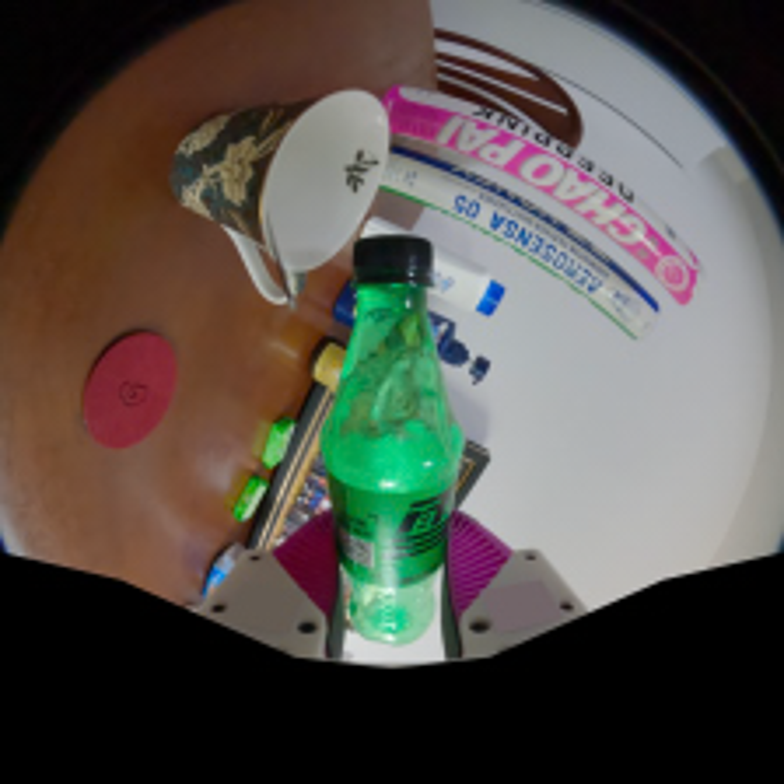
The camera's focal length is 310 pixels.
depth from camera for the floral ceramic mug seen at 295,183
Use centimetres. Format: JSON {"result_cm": 13.8}
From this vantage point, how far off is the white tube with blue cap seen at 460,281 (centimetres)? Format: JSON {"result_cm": 37.1}
